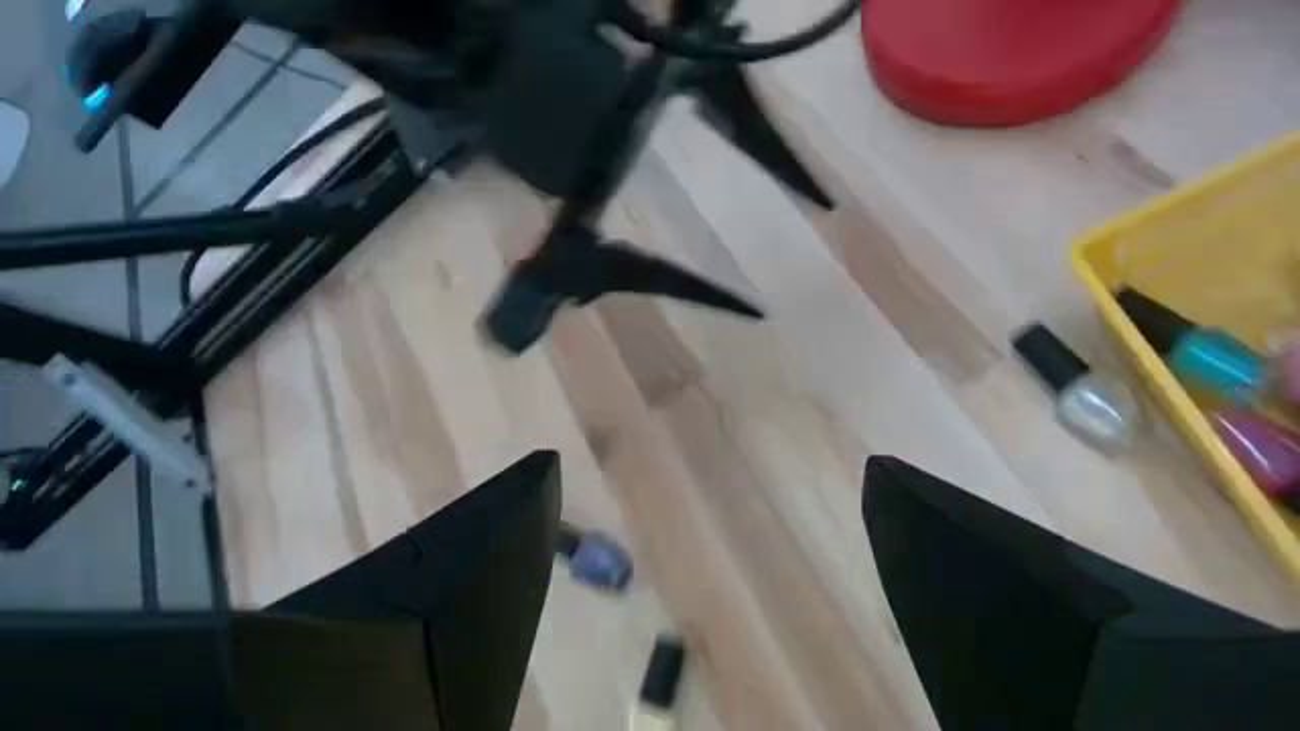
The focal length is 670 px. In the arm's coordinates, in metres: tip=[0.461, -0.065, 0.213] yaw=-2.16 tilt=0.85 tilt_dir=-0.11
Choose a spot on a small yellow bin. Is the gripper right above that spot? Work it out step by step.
Small yellow bin: at (1203, 246)
Going straight down, the gripper lands at: (906, 572)
Error right in the picture ≈ 0.131 m
Error up in the picture ≈ 0.119 m
Picture right, in the arm's axes = (cos(yaw), sin(yaw)) = (cos(-2.16), sin(-2.16)) = (-0.556, -0.831)
Picture up, in the arm's axes = (-sin(yaw), cos(yaw)) = (0.831, -0.556)
Move = error right × picture right + error up × picture up = 0.131 × (-0.556, -0.831) + 0.119 × (0.831, -0.556) = (0.026, -0.175) m
Target = tip + move = (0.461, -0.065) + (0.026, -0.175) = (0.487, -0.240) m
Distance to move = √(0.026² + (-0.175)²) = 0.177 m
Lined up (within 0.02 m)? 0.177 ≥ 0.02, so no
